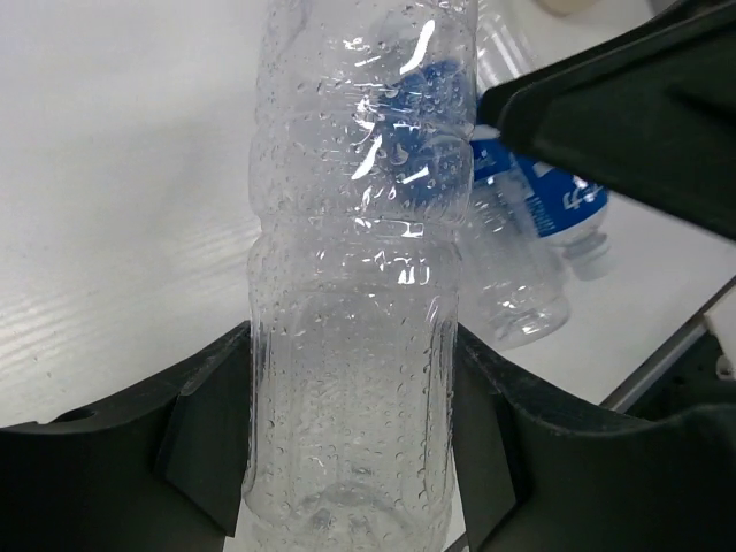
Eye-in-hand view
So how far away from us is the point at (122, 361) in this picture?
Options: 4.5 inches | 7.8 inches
7.8 inches
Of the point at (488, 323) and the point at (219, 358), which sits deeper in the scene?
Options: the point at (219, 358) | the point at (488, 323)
the point at (488, 323)
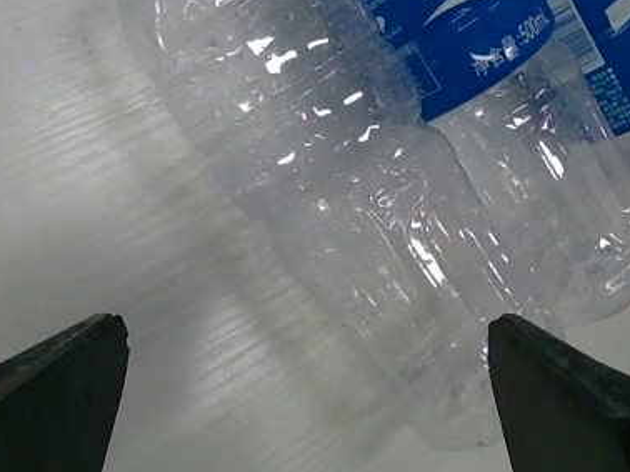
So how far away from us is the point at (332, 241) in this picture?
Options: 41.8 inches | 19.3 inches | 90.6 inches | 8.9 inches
8.9 inches
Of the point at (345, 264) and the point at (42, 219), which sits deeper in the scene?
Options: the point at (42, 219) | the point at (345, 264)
the point at (345, 264)
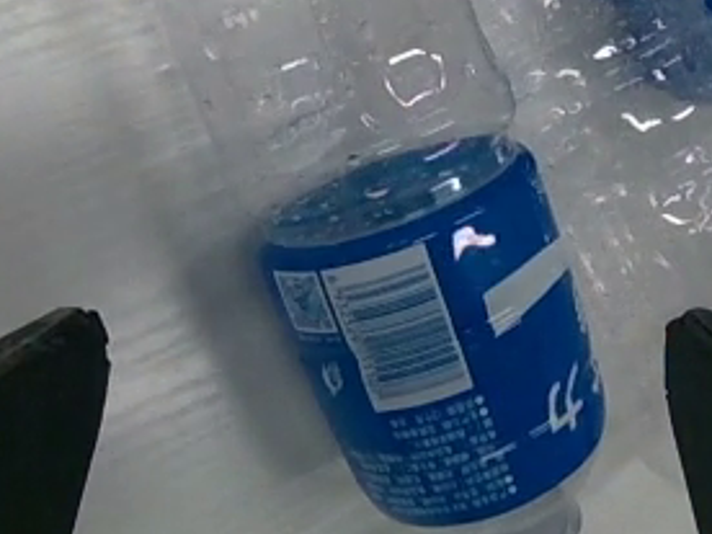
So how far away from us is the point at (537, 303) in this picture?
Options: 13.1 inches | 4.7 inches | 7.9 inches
7.9 inches
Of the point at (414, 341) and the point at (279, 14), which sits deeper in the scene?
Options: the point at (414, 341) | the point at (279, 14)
the point at (279, 14)
